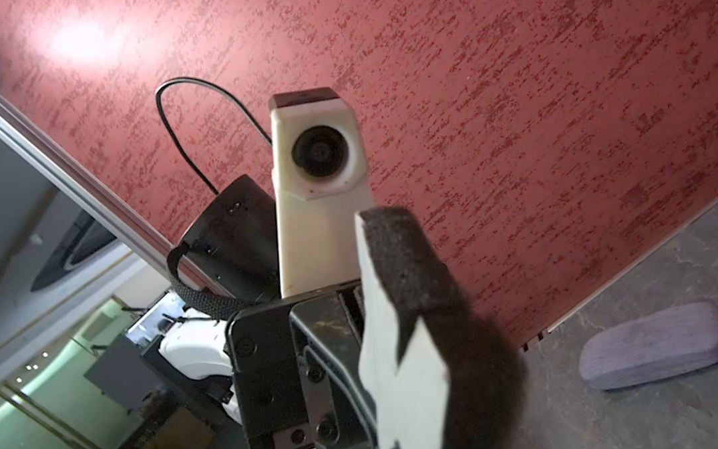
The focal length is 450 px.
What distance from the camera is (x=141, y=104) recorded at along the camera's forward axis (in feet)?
2.358

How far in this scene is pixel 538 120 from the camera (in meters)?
0.604

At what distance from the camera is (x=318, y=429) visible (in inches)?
7.06

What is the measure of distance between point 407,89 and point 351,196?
1.546 feet

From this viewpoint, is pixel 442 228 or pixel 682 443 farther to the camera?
pixel 442 228

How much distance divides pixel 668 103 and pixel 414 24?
0.361 metres

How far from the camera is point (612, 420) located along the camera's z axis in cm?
45.0

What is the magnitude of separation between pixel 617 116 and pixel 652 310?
250mm

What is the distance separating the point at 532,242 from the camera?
66.9 cm

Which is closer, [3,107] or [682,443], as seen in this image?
[682,443]

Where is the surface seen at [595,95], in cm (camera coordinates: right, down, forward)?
(32.6, -16.5, 57.7)

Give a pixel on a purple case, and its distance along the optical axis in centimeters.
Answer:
(656, 346), 41.7 centimeters

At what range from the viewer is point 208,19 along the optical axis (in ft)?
2.138

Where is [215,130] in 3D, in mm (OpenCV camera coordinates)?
(-211, -133, 713)

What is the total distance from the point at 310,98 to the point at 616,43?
54.0 cm

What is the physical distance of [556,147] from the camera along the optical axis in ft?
2.008

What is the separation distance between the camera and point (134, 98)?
71.7 centimetres

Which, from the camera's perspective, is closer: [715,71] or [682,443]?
[682,443]
